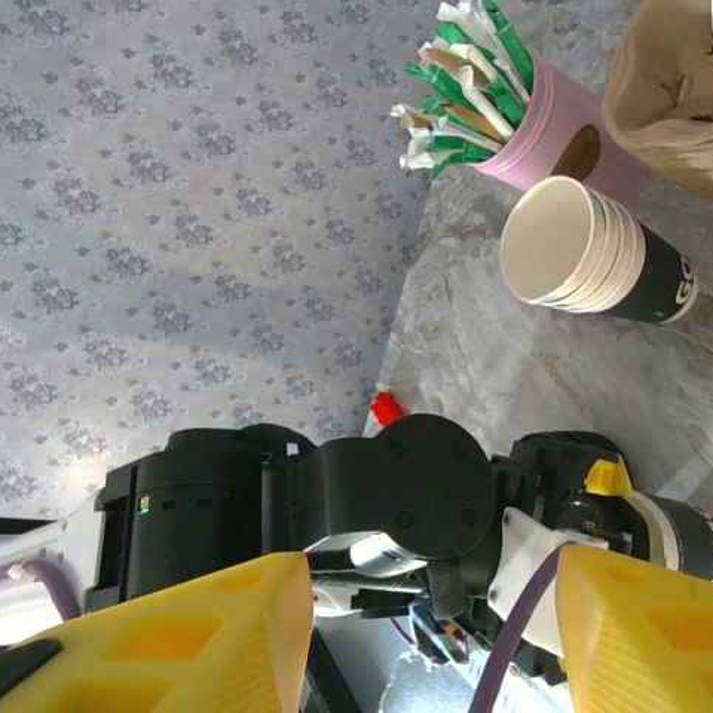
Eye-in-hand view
For this image, determine the depth of the cup at (688,538). Reply in plain English.

From the viewpoint of this photo, the cup at (688,538) is 36.9 cm away.

